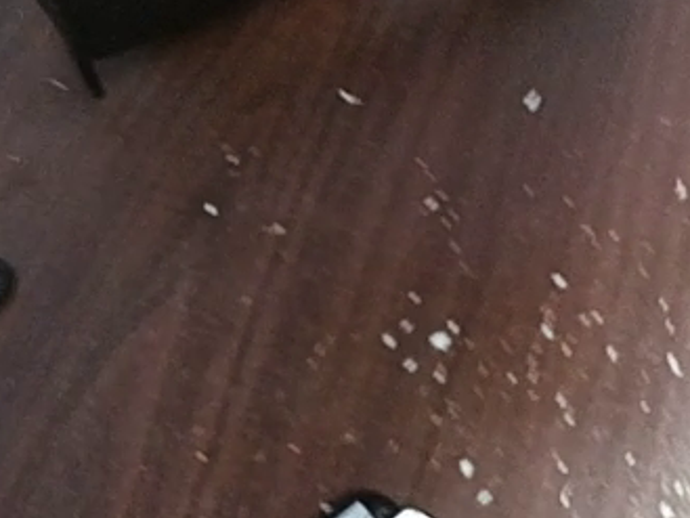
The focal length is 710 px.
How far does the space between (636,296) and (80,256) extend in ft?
0.62

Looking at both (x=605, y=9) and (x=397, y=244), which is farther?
(x=605, y=9)

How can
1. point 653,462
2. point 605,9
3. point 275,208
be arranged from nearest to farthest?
point 653,462 → point 275,208 → point 605,9

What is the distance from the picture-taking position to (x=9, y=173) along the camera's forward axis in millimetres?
258

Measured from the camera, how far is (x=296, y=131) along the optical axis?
0.26 m

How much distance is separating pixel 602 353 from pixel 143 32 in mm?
187

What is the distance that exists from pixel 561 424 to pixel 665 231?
8.1cm

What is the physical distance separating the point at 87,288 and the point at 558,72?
0.19 meters

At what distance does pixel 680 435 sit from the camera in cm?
19.3

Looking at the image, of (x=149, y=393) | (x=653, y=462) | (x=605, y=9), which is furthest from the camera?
(x=605, y=9)

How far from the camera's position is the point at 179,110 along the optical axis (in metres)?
0.26

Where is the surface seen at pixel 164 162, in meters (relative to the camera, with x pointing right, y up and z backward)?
(-0.066, 0.036, -0.253)

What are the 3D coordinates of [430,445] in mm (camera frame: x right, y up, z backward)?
(25, -54, -198)

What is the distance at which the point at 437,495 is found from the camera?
19.1cm

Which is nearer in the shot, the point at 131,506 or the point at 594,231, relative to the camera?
the point at 131,506

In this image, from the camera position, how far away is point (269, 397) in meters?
0.21

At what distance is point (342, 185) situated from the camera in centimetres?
24.2

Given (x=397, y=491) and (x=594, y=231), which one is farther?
(x=594, y=231)

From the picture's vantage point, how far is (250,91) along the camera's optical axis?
10.47 inches

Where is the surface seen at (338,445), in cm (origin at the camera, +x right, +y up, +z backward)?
(-0.2, -5.4, -20.0)

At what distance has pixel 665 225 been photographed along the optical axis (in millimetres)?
228

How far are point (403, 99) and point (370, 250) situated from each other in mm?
65

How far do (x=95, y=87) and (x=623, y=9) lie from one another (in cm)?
21.9
